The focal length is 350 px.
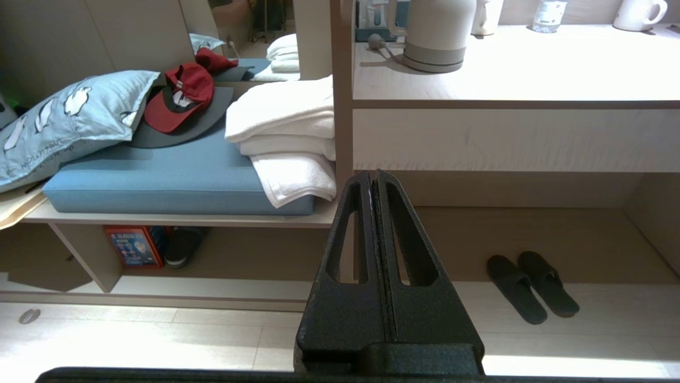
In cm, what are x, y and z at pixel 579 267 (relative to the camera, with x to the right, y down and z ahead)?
(87.0, 26.9, 126.9)

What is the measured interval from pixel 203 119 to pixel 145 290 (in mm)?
616

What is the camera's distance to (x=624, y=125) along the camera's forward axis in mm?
674

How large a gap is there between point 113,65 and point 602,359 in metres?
1.815

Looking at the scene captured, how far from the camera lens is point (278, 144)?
0.908 meters

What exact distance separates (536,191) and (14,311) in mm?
2011

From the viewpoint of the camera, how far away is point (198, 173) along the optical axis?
2.981ft

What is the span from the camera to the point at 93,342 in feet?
3.643

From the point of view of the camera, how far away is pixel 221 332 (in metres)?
1.129

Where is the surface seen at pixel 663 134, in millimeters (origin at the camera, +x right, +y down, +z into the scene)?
(631, -118, 680)

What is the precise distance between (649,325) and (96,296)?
183.1 cm

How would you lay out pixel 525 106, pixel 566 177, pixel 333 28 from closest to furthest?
pixel 333 28 → pixel 525 106 → pixel 566 177

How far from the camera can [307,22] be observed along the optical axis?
1.053m

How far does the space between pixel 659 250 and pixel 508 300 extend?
0.667 meters

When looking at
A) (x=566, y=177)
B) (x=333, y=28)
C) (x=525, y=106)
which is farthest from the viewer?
(x=566, y=177)

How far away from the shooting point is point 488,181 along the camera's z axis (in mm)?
1426

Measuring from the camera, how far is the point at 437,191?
1.455 meters

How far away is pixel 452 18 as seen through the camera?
0.691 meters

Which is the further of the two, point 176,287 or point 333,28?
point 176,287

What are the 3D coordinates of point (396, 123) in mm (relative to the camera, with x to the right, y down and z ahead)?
(109, -144, 699)

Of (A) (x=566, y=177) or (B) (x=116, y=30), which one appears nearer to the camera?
(B) (x=116, y=30)

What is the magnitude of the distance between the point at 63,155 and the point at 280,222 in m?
0.619

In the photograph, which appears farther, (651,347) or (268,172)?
(651,347)
